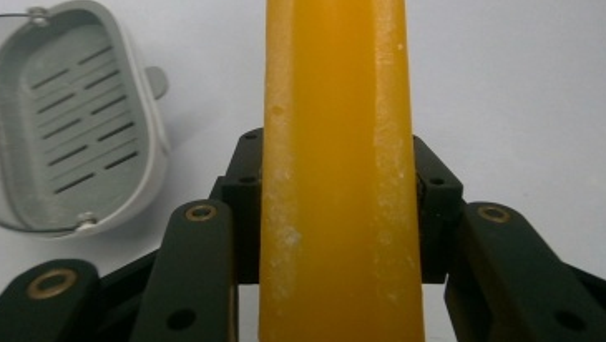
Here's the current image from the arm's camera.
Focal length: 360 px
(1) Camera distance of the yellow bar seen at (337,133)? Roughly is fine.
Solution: 0.08 m
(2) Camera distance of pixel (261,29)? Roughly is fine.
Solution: 0.25 m
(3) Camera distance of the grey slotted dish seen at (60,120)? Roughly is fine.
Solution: 0.20 m
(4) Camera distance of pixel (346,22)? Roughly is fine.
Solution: 0.08 m
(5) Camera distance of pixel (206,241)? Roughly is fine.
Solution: 0.07 m
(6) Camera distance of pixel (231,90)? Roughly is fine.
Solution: 0.24 m
